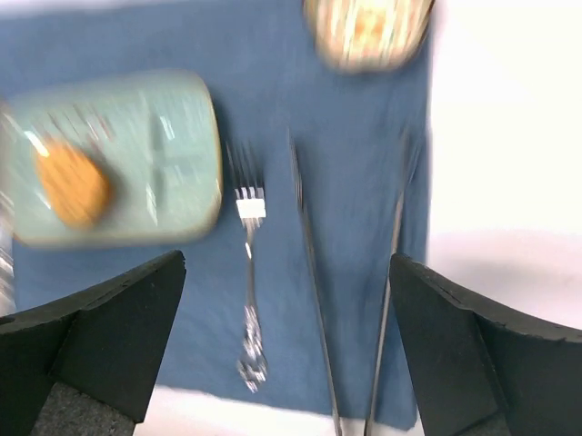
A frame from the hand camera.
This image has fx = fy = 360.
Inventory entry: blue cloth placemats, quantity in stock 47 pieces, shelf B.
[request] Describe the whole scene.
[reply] A blue cloth is spread on a pale surface, with a metal fork and two long, thin sticks lying on it. To the left is a pale green tray with dividers holding an orange-brown item, and a round, light tan object sits at the top. Two dark gripper fingers reach in from the lower corners.
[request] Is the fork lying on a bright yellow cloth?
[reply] No, the fork is lying on a blue cloth.
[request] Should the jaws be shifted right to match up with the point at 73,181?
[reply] Nope.
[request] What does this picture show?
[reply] It shows a gripper's view of a blue cloth set with a fork, a pair of thin sticks, a divided pale green tray and a round tan object.
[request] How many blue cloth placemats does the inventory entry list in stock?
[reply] The entry lists 47 pieces in stock.
